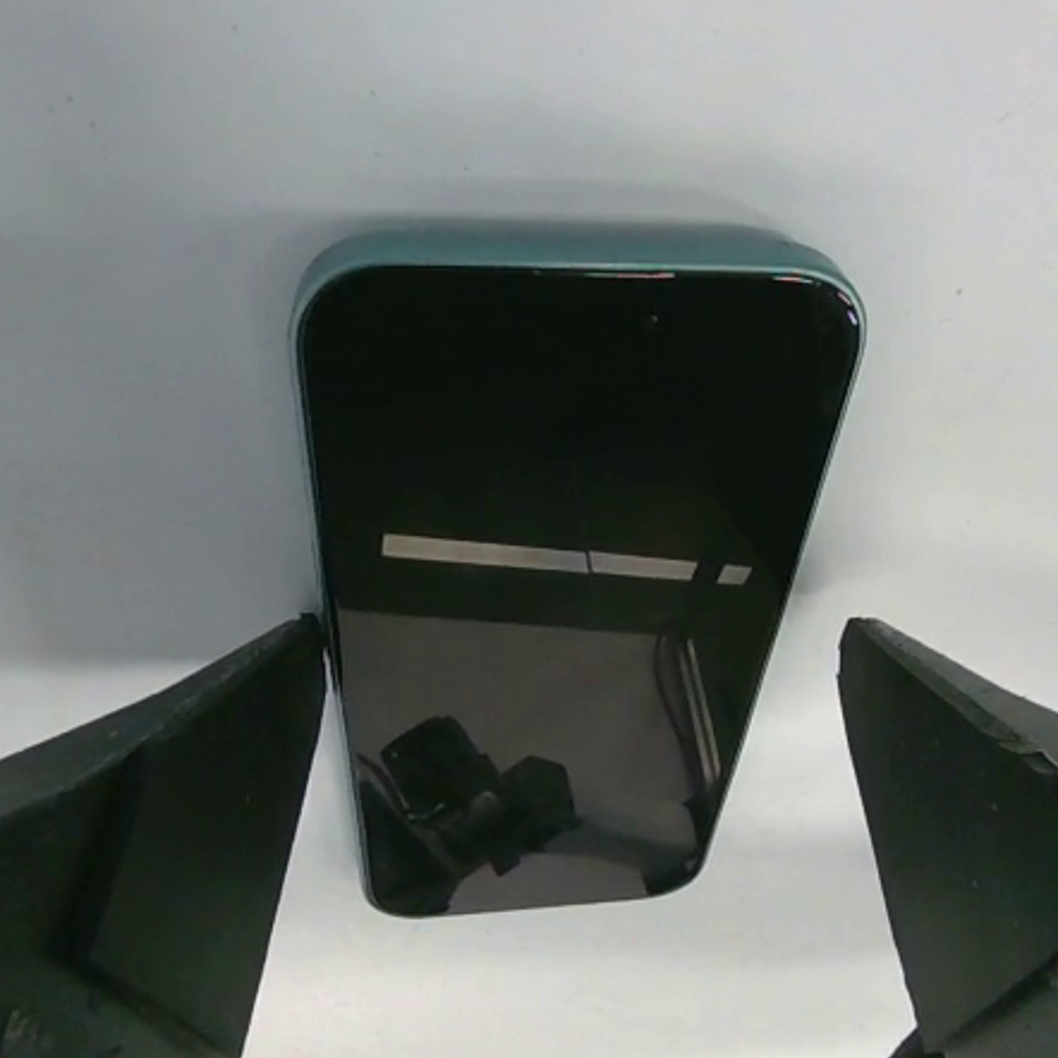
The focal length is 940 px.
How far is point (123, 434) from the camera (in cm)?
12.0
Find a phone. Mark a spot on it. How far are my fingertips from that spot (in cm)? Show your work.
Where the fingertips would meet: pixel (582, 643), depth ≈ 14.9 cm
Phone: pixel (570, 424), depth ≈ 12.0 cm
Ahead = object depth − fingertip depth = 12.0 − 14.9 = -2.9 cm
Right of the fingertips ≈ -0.1 cm
Down from the fingertips ≈ -3.1 cm
Total distance = √(ahead² + right² + down²) = √((-2.9)² + (-0.1)² + (-3.1)²) = 4.2 cm
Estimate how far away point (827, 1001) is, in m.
0.27
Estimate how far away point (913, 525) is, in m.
0.15
